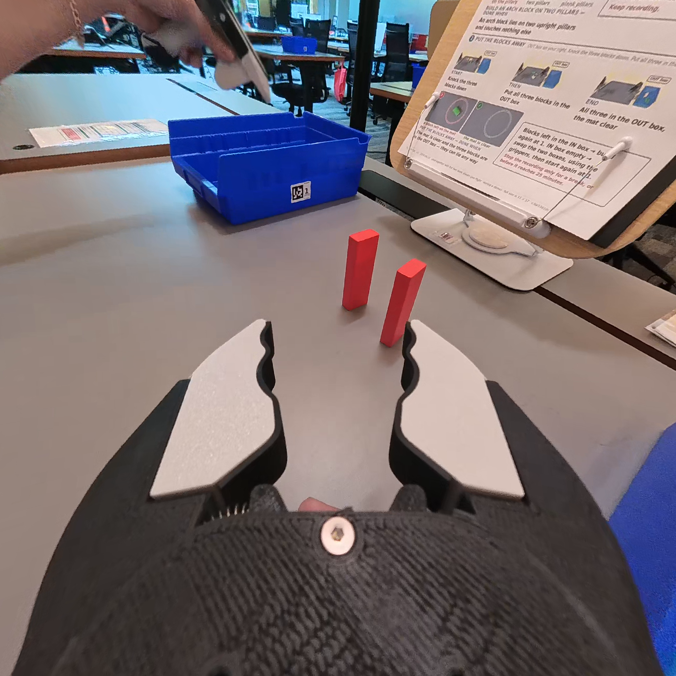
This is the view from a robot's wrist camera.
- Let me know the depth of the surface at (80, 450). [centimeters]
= 21.3
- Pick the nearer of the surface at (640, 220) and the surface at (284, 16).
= surface at (640, 220)
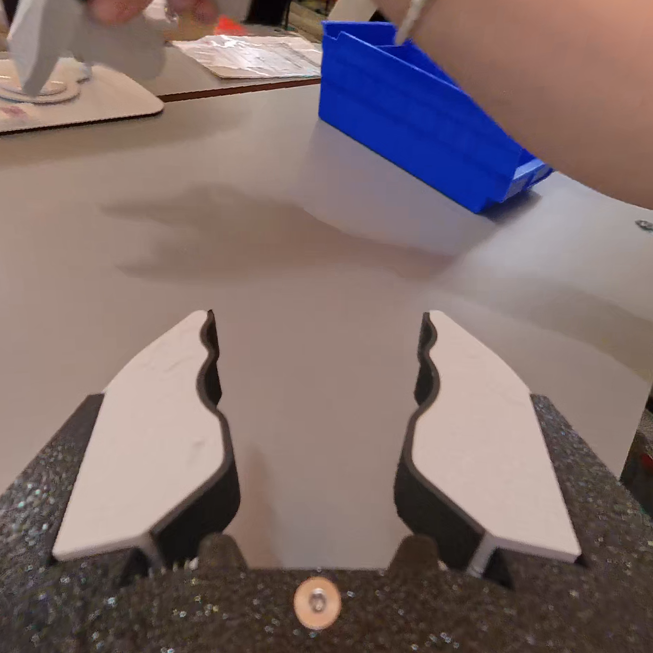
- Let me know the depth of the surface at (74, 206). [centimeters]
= 31.1
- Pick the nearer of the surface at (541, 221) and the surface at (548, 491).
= surface at (548, 491)
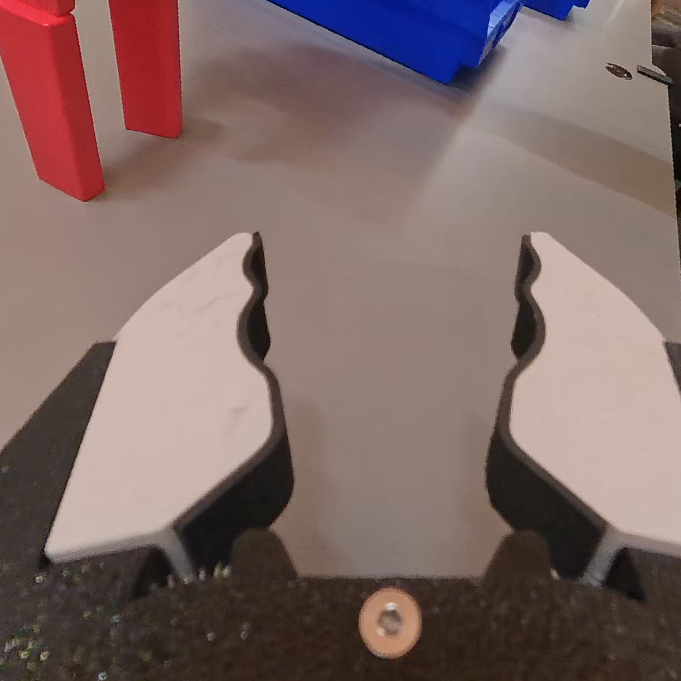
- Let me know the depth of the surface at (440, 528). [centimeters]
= 21.0
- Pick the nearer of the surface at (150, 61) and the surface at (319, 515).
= surface at (319, 515)
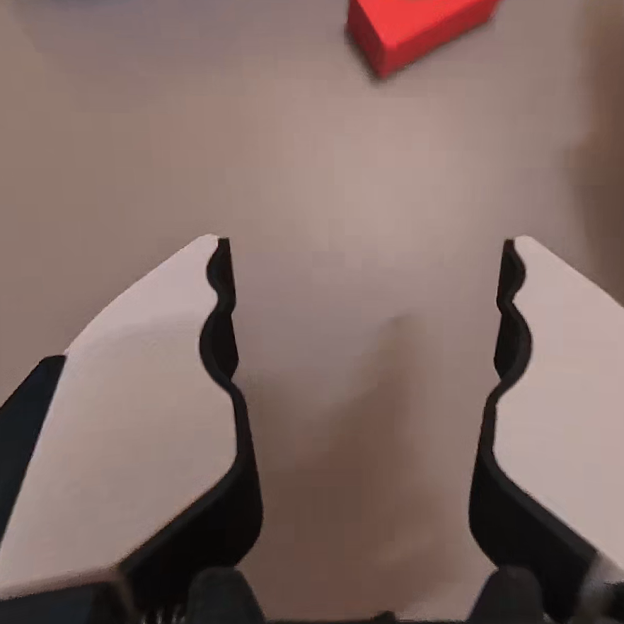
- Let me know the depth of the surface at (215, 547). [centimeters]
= 7.6
